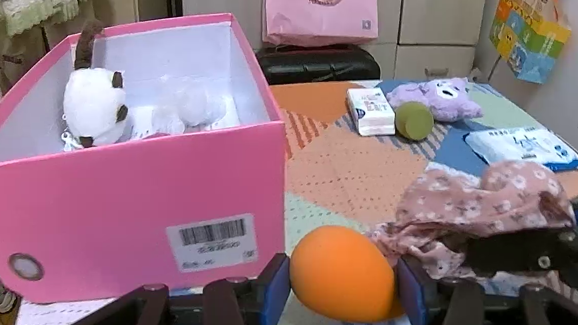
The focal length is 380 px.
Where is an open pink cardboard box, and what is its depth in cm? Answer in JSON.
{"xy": [134, 186], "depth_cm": 16.6}
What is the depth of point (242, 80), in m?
0.323
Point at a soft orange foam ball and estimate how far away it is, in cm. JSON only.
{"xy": [343, 272], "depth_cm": 13.8}
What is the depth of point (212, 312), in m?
0.083
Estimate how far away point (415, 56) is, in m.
1.283
